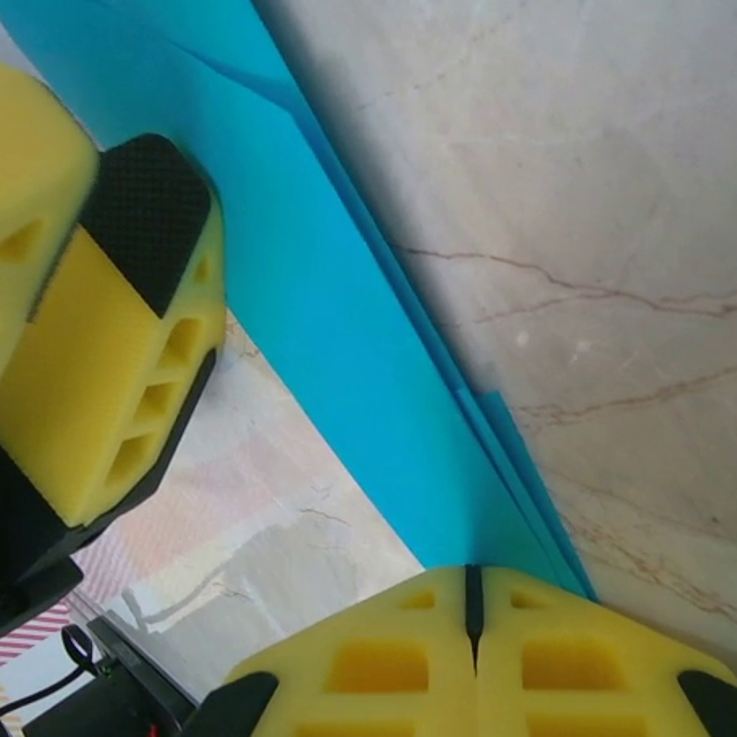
**How far is the teal paper at (147, 52) from the fingertips, broken down into sideways, up-down and forward-back? [inches] Format: JSON Use signs: + is right and up and forward.**
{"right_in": -1.9, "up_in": 2.9, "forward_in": 1.4}

